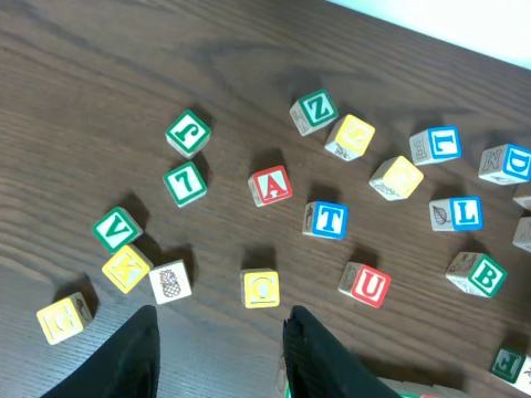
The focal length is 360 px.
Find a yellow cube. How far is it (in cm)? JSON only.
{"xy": [353, 132], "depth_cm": 33.1}
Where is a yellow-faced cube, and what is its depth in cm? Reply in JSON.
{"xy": [129, 265], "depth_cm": 30.5}
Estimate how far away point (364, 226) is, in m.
0.355
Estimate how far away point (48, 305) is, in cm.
32.6
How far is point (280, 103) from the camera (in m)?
0.360
